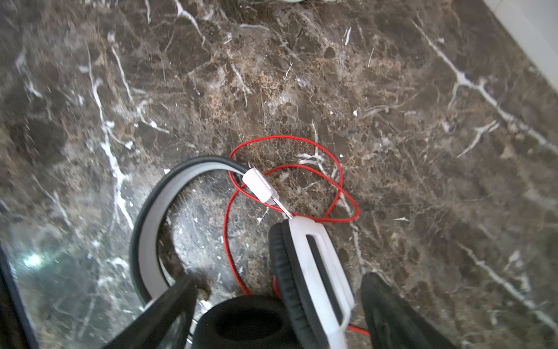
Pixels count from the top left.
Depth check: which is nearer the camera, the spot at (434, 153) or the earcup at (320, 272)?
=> earcup at (320, 272)
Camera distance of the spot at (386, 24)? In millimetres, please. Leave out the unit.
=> 271
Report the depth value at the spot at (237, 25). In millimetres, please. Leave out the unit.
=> 274
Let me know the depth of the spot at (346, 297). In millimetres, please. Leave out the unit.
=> 152
